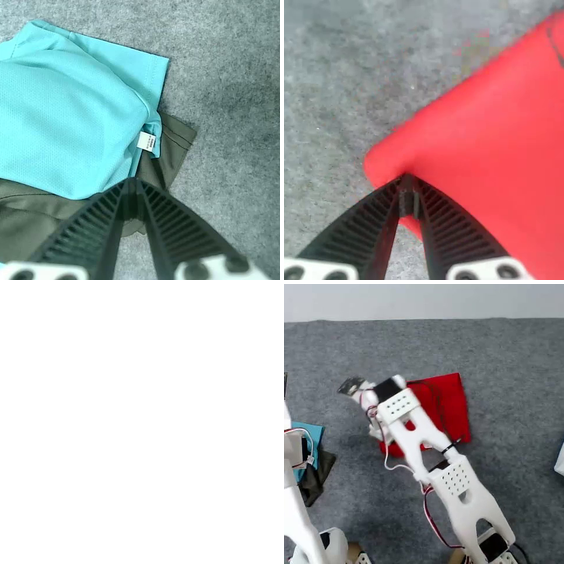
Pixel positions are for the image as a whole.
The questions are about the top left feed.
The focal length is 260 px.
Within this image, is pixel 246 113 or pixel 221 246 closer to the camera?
pixel 221 246

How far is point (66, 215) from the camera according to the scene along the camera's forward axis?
0.638ft

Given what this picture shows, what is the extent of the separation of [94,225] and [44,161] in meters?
0.099

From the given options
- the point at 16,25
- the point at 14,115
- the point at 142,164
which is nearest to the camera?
the point at 14,115

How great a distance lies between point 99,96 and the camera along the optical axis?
20.1 cm

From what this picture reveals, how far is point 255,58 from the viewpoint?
21.5 cm

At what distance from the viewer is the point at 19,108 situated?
18.2 centimetres

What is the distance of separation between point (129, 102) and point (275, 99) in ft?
0.394

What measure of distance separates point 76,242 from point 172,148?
0.140 meters

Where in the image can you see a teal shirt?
[53,123]

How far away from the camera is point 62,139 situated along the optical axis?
0.185 meters

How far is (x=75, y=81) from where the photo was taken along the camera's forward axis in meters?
0.204

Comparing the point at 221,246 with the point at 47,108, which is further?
the point at 47,108

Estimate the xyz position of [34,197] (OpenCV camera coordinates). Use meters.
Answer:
(-0.072, 0.039, 0.184)

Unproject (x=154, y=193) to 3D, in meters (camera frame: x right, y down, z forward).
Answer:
(0.006, 0.024, 0.117)

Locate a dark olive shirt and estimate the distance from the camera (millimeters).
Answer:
[12,215], 189 millimeters

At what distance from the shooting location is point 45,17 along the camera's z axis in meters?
0.241

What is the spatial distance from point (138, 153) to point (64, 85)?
0.246ft

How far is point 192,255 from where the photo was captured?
8.1 centimetres
